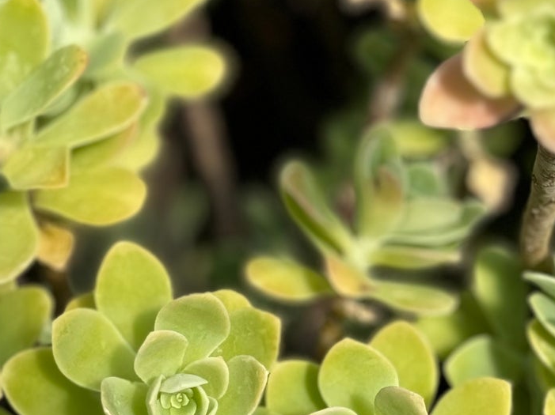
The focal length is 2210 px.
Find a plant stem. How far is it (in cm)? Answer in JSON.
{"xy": [542, 206], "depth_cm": 45.0}
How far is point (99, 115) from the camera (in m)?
0.482
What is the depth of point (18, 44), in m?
0.483
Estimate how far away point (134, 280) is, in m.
0.465
